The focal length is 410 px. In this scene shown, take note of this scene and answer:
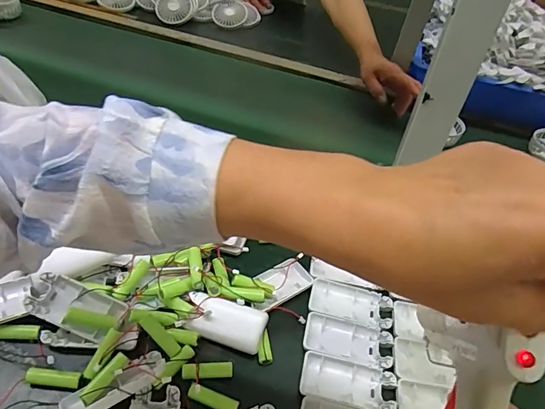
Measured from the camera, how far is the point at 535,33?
833mm

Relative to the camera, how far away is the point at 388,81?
77.9cm

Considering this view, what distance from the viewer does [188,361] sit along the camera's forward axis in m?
0.418

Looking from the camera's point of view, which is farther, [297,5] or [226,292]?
[297,5]

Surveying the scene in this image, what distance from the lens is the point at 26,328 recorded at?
1.398ft

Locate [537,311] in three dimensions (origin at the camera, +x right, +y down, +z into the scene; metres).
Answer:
(0.117, 0.047, 0.182)

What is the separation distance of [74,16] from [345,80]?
647mm

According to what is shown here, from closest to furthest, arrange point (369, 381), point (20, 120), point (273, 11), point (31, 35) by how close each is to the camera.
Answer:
point (20, 120) → point (369, 381) → point (31, 35) → point (273, 11)

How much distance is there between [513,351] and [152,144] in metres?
0.234

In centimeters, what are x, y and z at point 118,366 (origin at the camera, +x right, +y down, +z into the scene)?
(-14.9, 15.7, 40.2)

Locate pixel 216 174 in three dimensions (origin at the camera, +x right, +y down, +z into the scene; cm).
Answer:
(-2.8, -1.5, 20.2)

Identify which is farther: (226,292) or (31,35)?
(31,35)

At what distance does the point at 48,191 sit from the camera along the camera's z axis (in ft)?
0.694

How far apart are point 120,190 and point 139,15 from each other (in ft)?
3.180

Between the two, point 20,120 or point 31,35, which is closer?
point 20,120

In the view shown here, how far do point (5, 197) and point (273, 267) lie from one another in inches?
13.06

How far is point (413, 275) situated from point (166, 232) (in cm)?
12.3

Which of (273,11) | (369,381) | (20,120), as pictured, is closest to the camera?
(20,120)

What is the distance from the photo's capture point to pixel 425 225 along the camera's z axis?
0.565ft

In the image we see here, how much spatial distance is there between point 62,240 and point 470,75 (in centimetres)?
35.1

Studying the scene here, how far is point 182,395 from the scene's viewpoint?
397 mm

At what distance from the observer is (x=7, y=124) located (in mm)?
229

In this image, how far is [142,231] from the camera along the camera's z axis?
0.709ft
